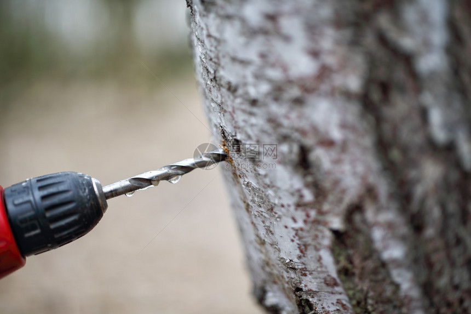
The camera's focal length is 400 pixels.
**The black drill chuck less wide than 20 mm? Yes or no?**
No

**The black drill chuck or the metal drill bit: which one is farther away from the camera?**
The metal drill bit

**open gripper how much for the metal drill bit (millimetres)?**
7 mm

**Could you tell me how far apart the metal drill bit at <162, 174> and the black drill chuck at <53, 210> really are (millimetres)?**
56 mm

